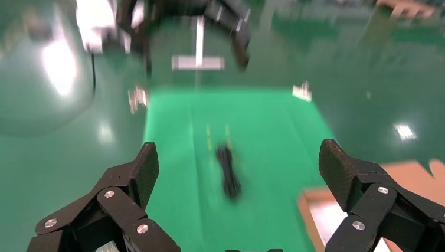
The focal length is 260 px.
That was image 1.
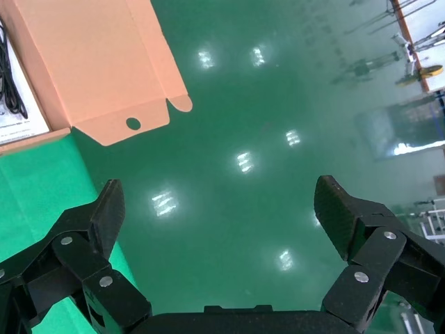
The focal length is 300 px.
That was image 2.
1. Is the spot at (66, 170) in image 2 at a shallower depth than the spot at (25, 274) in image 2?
nope
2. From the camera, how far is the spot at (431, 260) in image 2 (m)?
0.097 m
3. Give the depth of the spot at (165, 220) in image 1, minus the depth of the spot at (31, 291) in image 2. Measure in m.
0.469 m
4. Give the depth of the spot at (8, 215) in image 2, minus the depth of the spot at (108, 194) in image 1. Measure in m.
0.266 m
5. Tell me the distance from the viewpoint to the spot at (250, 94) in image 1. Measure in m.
0.938 m
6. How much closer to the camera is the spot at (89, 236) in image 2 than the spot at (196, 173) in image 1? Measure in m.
0.554 m
